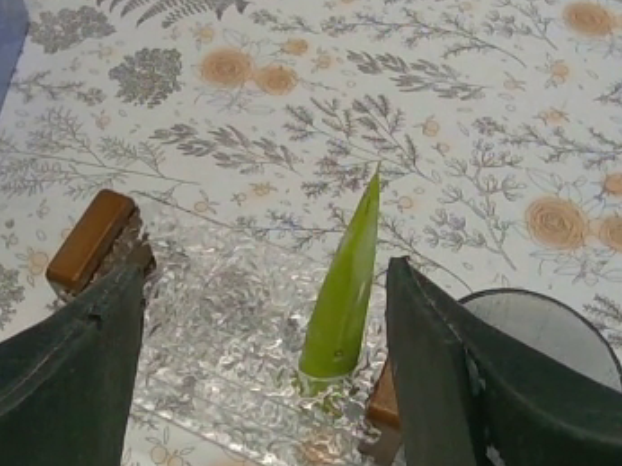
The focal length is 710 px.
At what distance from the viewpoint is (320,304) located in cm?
31.2

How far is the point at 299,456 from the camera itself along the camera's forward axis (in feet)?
1.258

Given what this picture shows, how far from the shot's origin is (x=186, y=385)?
0.402 m

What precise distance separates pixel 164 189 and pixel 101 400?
0.370 metres

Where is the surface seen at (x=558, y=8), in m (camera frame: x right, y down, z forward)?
(0.200, -0.182, 0.571)

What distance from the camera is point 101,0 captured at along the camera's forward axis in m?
0.573

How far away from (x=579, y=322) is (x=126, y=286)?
8.98 inches

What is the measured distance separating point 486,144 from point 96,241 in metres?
0.279

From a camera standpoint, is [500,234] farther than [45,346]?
Yes

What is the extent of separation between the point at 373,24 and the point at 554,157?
7.00 inches

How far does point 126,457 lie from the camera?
1.253 feet

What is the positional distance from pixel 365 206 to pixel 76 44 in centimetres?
36.7

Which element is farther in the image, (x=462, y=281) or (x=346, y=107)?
(x=346, y=107)

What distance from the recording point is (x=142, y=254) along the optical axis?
1.320 ft

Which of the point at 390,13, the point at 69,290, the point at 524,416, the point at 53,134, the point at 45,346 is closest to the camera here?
the point at 524,416

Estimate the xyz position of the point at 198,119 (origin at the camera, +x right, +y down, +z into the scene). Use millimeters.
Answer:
(-82, -82, 506)

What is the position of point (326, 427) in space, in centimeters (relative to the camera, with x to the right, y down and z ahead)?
(0.8, 10.5, 39.2)

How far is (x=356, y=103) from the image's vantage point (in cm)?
51.6

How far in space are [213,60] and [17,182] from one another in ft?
0.567

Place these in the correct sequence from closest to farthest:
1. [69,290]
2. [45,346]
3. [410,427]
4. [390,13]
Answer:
[45,346]
[410,427]
[69,290]
[390,13]

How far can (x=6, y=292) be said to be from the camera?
0.431 meters

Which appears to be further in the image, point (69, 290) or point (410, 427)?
point (69, 290)

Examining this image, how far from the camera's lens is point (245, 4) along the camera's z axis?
0.571 meters
